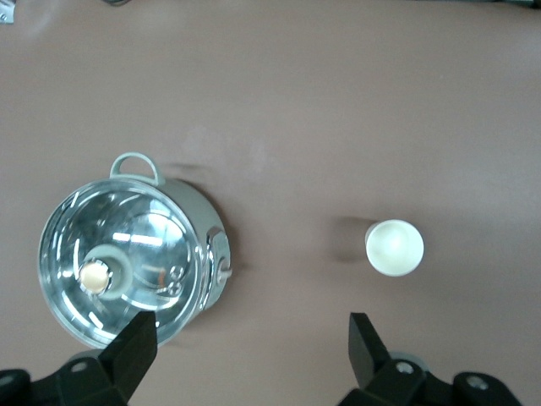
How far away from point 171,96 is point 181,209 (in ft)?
0.785

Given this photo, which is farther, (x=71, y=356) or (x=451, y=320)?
(x=71, y=356)

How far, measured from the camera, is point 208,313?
57.8 centimetres

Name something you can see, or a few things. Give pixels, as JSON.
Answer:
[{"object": "pot", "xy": [127, 255]}]

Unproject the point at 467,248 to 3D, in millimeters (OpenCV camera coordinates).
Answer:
(309, 66, 519)

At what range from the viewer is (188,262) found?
0.488 metres

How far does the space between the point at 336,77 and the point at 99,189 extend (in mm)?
397

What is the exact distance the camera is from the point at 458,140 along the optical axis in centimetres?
51.1

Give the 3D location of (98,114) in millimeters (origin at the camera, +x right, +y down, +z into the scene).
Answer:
(-311, -164, 579)

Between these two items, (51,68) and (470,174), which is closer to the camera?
(470,174)

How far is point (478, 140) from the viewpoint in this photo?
50.7 centimetres

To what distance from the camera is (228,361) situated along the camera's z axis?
578 millimetres

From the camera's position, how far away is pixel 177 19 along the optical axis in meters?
0.553

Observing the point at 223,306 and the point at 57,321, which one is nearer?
the point at 223,306

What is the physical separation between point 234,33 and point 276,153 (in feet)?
0.697

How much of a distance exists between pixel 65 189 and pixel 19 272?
187 mm

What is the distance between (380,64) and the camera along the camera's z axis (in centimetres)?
51.9

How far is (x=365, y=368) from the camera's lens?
4.84 inches
